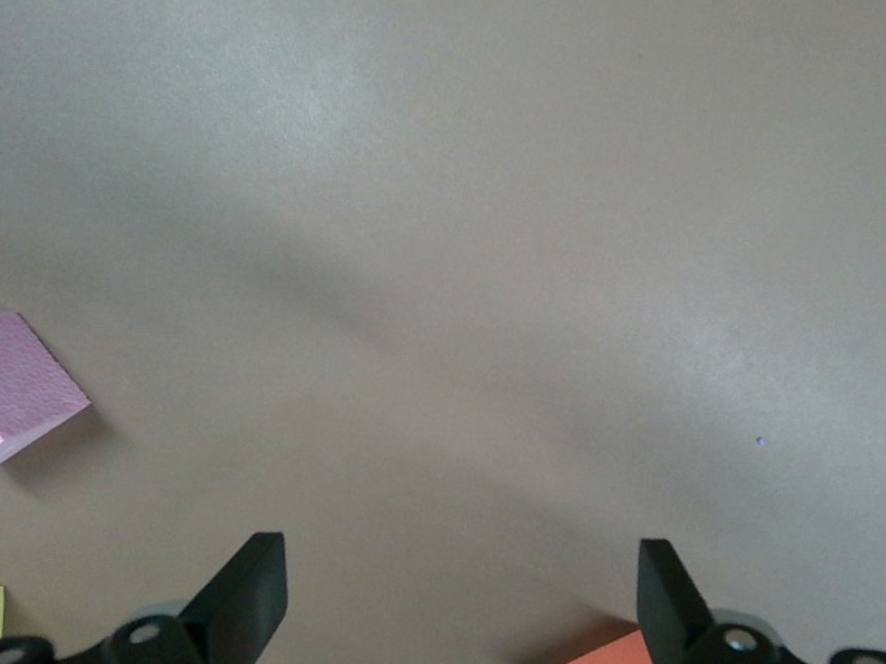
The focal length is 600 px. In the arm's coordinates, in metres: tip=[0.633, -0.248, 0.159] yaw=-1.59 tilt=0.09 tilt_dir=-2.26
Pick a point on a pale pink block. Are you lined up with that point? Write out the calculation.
Pale pink block: pixel (39, 397)
Going straight down, the gripper lands at: (460, 414)
Offset right in the image ≈ -0.202 m
Offset up in the image ≈ 0.022 m
Image right, in the arm's axes = (cos(yaw), sin(yaw)) = (cos(-1.59), sin(-1.59)) = (-0.019, -1.000)
Image up, in the arm's axes = (-sin(yaw), cos(yaw)) = (1.000, -0.019)
Move = offset right × image right + offset up × image up = -0.202 × (-0.019, -1.000) + 0.022 × (1.000, -0.019) = (0.026, 0.202) m
Target = tip + move = (0.633, -0.248) + (0.026, 0.202) = (0.659, -0.046) m
Length of the move = √(0.026² + 0.202²) = 0.204 m
Lined up (within 0.02 m)? 0.204 ≥ 0.02, so no
